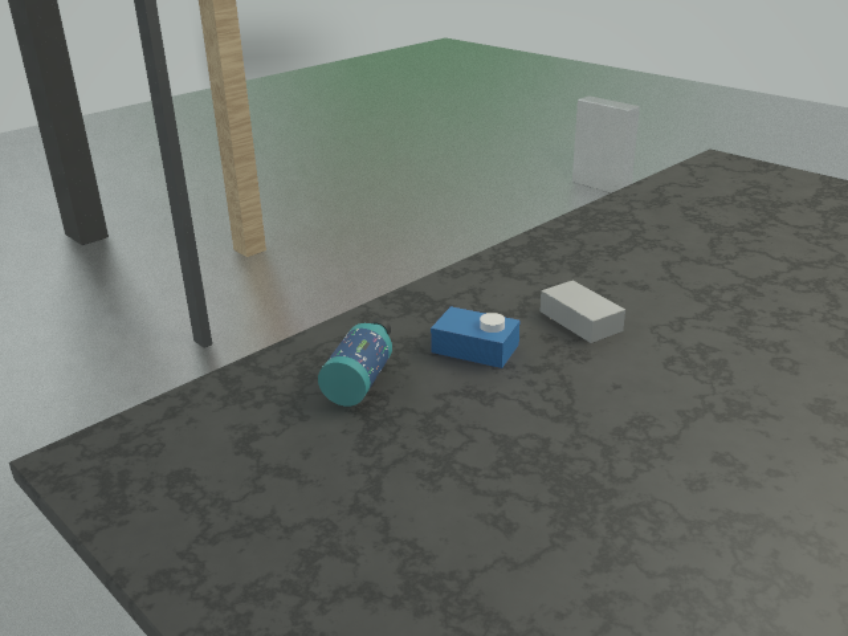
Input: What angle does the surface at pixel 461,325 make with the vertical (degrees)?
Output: Approximately 90 deg
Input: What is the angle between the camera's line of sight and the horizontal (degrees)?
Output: Approximately 29 deg
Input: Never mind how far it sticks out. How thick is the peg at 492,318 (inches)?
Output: Approximately 1.3 in
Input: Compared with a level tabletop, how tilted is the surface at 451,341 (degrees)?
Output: Approximately 90 deg
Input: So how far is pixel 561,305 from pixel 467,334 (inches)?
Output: Approximately 6.5 in
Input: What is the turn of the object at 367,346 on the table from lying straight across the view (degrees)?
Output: Approximately 73 deg
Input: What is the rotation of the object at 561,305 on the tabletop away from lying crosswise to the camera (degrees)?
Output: Approximately 58 deg
